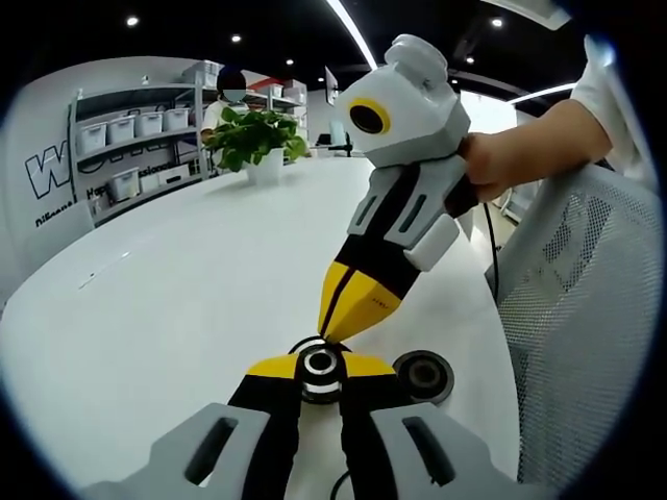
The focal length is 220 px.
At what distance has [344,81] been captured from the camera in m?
4.439

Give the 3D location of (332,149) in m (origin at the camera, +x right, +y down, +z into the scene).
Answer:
(0.027, -0.975, 1.898)

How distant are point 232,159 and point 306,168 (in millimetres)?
504

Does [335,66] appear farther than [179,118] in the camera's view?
Yes

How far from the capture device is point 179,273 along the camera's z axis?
9.57 inches

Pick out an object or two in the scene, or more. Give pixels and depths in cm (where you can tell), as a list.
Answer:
- black rubber ring [305,346]
- small metal wheel [320,376]: 11.5 cm

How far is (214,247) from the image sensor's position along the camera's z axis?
0.306 m

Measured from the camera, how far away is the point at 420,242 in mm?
104

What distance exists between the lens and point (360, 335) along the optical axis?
163mm

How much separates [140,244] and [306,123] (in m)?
5.233

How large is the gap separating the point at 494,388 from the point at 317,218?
1.200ft

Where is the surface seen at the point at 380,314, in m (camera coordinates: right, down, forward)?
(0.028, 0.034, 0.118)

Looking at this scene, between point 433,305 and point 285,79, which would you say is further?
point 285,79

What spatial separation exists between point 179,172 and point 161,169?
39.0cm

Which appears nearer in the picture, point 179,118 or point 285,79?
point 179,118

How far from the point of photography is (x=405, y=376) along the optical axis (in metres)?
0.109

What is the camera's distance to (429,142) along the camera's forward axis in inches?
4.11

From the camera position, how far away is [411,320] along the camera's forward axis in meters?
0.174
